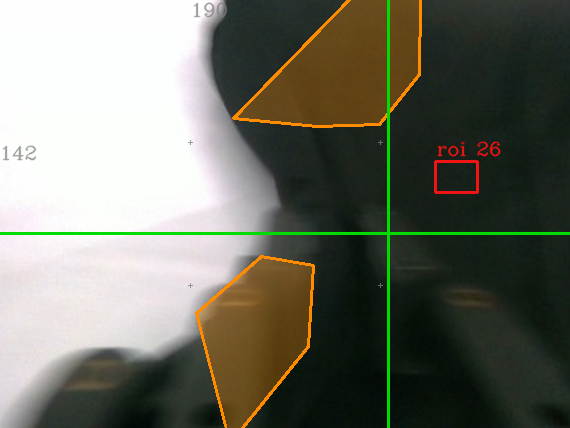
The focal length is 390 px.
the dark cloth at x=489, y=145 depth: 0.12 meters
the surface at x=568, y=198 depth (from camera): 0.12 meters
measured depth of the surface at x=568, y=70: 0.15 meters
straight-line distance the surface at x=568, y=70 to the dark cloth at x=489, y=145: 0.06 meters
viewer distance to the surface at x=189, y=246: 0.11 meters
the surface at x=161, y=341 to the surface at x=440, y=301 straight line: 0.07 meters
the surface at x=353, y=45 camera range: 0.12 meters
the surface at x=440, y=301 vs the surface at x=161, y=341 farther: The surface at x=161, y=341
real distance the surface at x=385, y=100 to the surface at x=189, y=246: 0.07 meters
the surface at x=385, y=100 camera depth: 0.11 meters
